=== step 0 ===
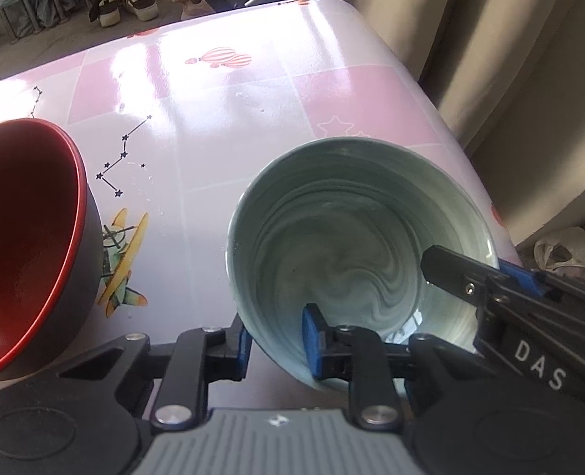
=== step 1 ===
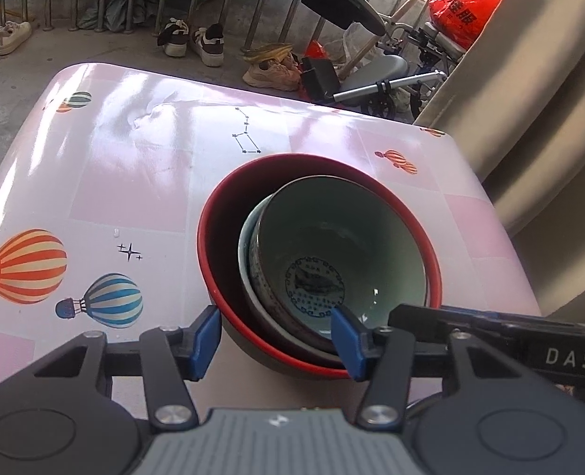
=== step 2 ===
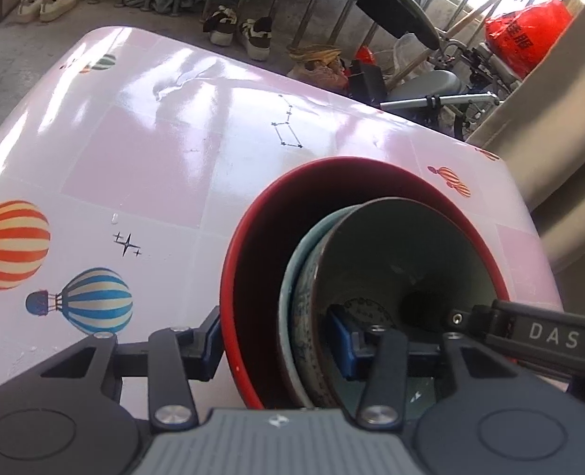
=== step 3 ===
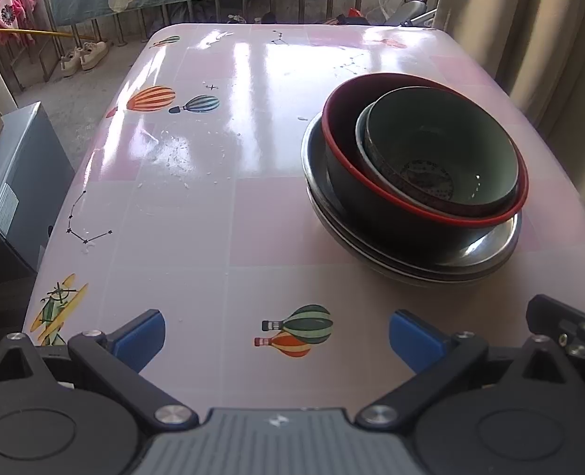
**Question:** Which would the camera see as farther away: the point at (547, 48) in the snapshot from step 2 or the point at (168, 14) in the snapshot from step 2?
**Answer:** The point at (168, 14) in the snapshot from step 2

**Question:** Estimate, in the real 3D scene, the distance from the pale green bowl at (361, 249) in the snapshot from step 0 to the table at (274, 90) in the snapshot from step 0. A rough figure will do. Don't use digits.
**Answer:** One hundred sixty-five millimetres

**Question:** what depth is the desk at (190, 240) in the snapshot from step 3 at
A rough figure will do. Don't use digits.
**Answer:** Two hundred ninety-six millimetres

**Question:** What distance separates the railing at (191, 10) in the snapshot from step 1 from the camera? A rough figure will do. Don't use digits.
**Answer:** One thousand two hundred seventy-nine millimetres

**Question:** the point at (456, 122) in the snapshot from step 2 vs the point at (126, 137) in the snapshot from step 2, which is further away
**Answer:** The point at (456, 122) in the snapshot from step 2

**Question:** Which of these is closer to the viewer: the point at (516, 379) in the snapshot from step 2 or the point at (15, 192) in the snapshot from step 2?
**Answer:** The point at (516, 379) in the snapshot from step 2

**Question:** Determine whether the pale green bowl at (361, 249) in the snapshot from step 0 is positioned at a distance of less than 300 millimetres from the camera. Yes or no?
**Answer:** Yes

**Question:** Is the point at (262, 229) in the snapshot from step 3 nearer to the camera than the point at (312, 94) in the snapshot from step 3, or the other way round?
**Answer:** The point at (262, 229) in the snapshot from step 3

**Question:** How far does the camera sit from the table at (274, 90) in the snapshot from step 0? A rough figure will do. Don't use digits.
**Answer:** Two hundred seventy-two millimetres

